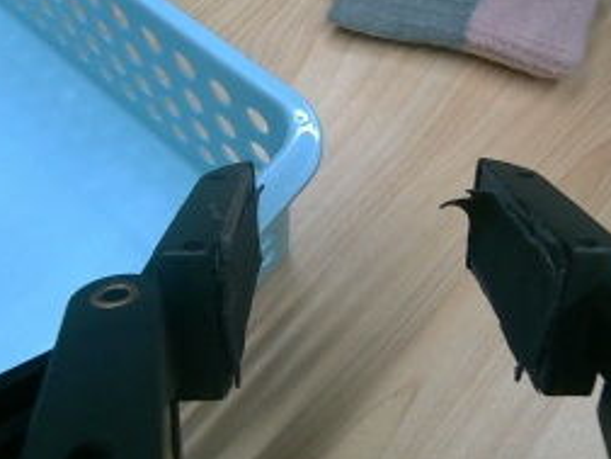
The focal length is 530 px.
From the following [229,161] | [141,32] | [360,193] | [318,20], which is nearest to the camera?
[141,32]

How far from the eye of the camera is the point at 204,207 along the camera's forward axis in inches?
3.59

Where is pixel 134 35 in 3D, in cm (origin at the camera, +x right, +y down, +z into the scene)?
(-5.4, -6.2, 16.7)

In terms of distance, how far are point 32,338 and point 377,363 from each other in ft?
0.406

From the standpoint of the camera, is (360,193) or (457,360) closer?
(457,360)

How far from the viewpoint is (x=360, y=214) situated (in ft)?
0.697

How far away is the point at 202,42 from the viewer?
142mm

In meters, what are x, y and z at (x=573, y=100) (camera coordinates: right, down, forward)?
(0.124, -0.059, 0.234)

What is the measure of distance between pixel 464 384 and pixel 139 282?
0.142 meters

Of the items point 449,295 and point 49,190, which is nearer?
point 449,295

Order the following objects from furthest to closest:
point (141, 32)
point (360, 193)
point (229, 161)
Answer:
point (360, 193) > point (229, 161) > point (141, 32)

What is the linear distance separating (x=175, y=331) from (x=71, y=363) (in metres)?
0.020

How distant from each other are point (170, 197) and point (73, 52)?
78mm

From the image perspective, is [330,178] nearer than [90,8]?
No

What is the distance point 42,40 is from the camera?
0.248 metres

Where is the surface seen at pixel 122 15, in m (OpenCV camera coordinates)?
(-0.057, -0.067, 0.165)

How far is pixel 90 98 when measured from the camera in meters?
0.236

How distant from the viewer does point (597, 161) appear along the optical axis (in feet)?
0.725

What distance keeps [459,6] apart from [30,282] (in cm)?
22.5

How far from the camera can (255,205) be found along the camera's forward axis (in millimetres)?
102

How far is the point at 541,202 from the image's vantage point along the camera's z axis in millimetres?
88

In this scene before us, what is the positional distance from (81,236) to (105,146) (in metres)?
0.041

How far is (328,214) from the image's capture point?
213mm
